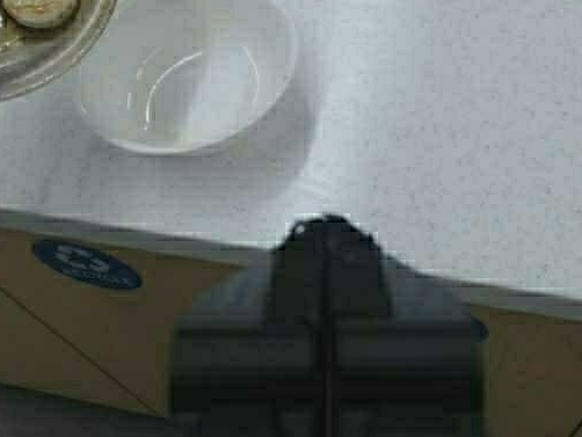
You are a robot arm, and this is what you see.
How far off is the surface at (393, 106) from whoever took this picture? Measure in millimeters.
Estimated at 470 millimeters.
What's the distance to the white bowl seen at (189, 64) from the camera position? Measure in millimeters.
496 millimeters from the camera.
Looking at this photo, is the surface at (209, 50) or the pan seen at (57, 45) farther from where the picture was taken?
The surface at (209, 50) is the farther one.
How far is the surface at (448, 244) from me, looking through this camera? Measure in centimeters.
Looks like 42.6 centimeters.
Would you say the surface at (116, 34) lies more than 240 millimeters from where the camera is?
Yep
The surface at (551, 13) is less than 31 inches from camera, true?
Yep
